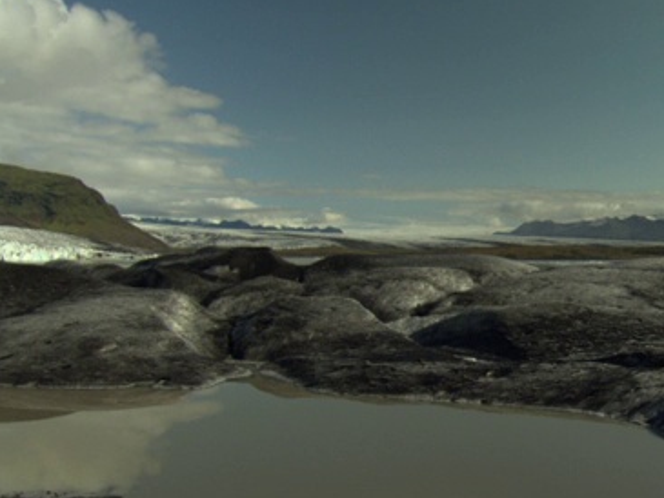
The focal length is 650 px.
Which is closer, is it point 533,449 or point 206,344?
point 533,449

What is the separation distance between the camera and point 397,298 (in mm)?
32867

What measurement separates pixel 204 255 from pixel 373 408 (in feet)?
102

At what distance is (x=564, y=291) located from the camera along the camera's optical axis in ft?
99.5

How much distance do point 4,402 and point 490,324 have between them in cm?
1554

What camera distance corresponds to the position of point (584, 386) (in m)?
16.4

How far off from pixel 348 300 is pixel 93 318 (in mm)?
10397

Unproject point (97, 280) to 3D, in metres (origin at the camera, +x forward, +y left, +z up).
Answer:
(34.06, 11.66, -1.67)

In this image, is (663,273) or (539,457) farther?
(663,273)

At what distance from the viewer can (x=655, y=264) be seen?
36.1 m

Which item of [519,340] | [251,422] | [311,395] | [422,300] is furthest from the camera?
[422,300]

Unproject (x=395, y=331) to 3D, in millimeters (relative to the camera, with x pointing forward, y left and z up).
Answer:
(25340, -2542, -3291)

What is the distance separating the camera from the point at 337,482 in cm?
1025

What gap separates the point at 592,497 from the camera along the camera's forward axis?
360 inches

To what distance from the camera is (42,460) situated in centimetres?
1266

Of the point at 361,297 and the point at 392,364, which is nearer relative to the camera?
the point at 392,364

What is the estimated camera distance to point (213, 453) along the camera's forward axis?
40.0ft

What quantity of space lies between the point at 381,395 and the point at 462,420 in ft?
11.5

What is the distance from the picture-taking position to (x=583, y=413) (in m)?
14.9

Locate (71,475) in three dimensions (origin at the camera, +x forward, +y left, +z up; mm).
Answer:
(11453, 4400, -3886)

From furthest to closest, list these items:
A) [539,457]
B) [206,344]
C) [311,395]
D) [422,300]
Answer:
[422,300] → [206,344] → [311,395] → [539,457]

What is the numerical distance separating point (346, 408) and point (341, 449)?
13.2 feet

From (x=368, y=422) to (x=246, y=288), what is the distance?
22.0 meters
